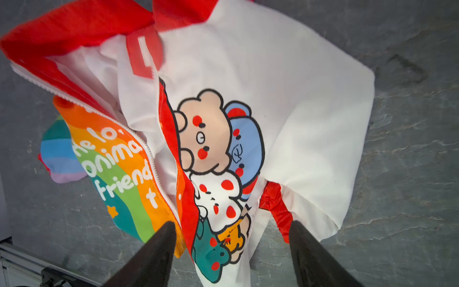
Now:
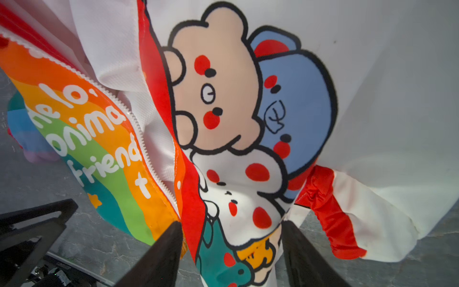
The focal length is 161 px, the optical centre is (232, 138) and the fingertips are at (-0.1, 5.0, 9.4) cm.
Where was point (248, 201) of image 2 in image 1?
[224, 202]
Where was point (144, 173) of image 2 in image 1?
[153, 188]
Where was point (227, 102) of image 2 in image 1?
[212, 143]
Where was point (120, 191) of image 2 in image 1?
[133, 203]
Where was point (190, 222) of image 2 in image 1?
[188, 224]
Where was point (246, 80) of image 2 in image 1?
[222, 131]
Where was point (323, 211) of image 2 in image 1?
[274, 210]
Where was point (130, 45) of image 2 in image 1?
[152, 106]
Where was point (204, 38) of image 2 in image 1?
[199, 107]
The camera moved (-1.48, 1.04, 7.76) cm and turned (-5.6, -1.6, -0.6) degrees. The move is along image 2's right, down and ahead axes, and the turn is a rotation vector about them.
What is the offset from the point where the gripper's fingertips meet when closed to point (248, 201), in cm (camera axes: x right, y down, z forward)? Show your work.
In image 1: (224, 202)
Lens distortion: small
Corrected for the turn = (224, 202) rotated by (5.6, 1.6, 0.6) degrees = (228, 184)
Disparity in x = 228 − 248 = -20 px
Pixels from centre = 228 − 232 = -4 px
Depth = (focal length × move right − pixels from centre × move ahead) / disparity = (161 × (-1.48) − (-4) × 7.76) / (-20) = (-238.28 − (-31.04)) / (-20) = -207.24 / (-20) = 10.4 cm
Right of the camera ≈ 1.0 cm
Down from the camera ≈ 3.8 cm
Offset = (right, down, depth) − fingertips = (1.0, 3.8, 10.4) − (-0.1, 5.0, 9.4) = (1.1, -1.2, 1.0) cm
Between the fingers? maybe
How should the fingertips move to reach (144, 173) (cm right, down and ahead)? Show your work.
In image 1: (153, 188)
Lens distortion: small
Corrected for the turn = (153, 188) rotated by (5.6, 1.6, 0.6) degrees = (160, 170)
Disparity in x = 160 − 144 = 16 px
Pixels from centre = 160 − 232 = -72 px
Depth = (focal length × move right − pixels from centre × move ahead) / disparity = (161 × (-1.48) − (-72) × 7.76) / 16 = (-238.28 − (-558.72)) / 16 = 320.44 / 16 = 20.0 cm
Right of the camera ≈ -10.9 cm
Down from the camera ≈ 4.1 cm
Offset = (right, down, depth) − fingertips = (-10.9, 4.1, 20.0) − (-0.1, 5.0, 9.4) = (-10.8, -0.9, 10.6) cm
Between the fingers? no
